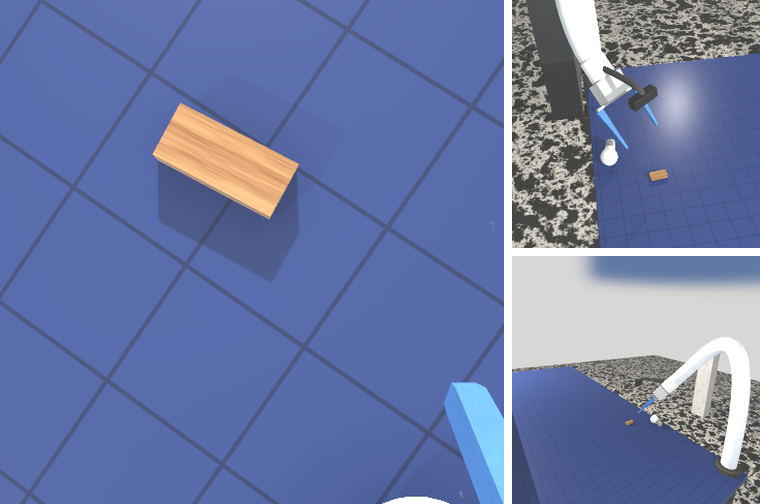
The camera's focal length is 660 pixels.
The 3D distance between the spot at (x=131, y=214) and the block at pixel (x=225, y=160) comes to 0.037 m.
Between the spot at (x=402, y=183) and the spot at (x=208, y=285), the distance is 0.069 m.
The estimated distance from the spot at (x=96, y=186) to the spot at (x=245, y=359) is 0.074 m.
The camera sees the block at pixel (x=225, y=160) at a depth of 0.203 m.
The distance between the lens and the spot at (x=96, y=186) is 0.214 m.
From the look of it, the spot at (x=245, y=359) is 0.212 m from the camera.
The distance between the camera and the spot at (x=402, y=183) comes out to 0.213 m.
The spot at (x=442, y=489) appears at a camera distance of 0.210 m.
